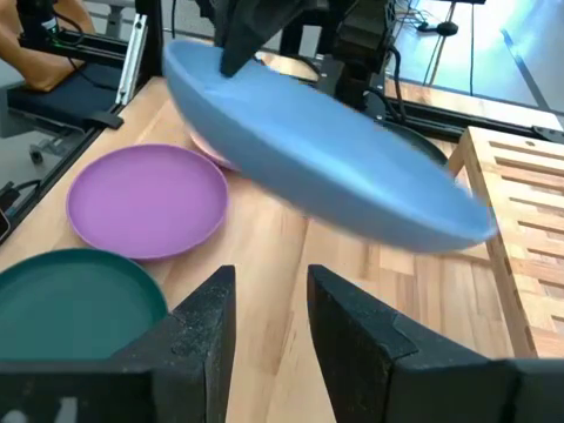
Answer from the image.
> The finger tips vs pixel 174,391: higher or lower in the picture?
Higher.
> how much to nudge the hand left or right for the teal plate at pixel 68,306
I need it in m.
left: 0.184
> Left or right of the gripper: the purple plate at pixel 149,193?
left
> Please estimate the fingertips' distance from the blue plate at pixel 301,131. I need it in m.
0.179
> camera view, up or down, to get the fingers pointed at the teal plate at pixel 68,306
down
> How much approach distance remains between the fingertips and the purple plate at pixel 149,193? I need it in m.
0.384
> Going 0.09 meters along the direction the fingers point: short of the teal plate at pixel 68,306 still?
Yes.
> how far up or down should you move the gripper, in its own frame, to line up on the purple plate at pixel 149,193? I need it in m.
down: 0.095
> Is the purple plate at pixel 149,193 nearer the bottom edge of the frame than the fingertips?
No.
